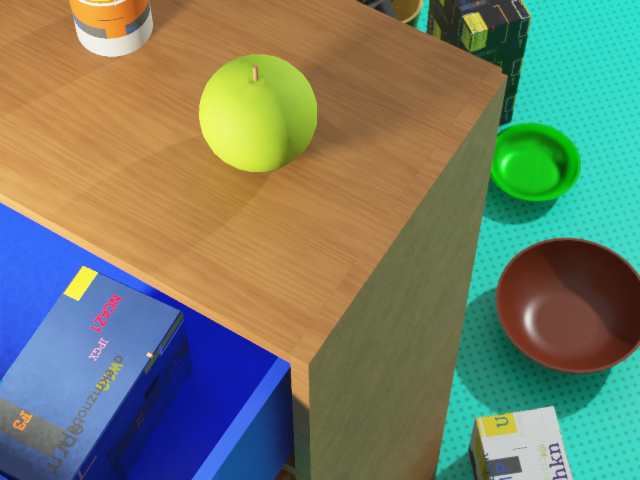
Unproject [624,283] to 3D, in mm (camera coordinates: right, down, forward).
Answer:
(291, 42, 1323)

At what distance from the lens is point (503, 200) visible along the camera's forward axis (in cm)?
140.5

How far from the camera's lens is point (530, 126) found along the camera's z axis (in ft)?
4.679

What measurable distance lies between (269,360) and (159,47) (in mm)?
195

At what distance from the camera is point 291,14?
0.775 metres

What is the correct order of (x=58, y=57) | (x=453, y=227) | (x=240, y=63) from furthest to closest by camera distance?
(x=453, y=227), (x=58, y=57), (x=240, y=63)

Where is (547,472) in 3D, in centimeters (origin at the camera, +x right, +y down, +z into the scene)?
(19.3, 19.7, 117.1)

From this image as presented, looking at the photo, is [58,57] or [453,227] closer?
[58,57]

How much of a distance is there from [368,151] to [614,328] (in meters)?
0.658

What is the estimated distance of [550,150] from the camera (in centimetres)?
142.9

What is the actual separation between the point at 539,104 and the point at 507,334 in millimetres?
308

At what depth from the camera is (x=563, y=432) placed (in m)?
1.270

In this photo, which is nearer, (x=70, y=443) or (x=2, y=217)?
(x=70, y=443)

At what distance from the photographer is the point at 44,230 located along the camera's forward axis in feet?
2.839

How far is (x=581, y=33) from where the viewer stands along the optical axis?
152.1cm

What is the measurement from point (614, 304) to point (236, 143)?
73.2cm

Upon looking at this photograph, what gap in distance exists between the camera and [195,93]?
2.447 ft

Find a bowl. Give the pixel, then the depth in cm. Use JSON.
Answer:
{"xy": [534, 162], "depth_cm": 142.5}
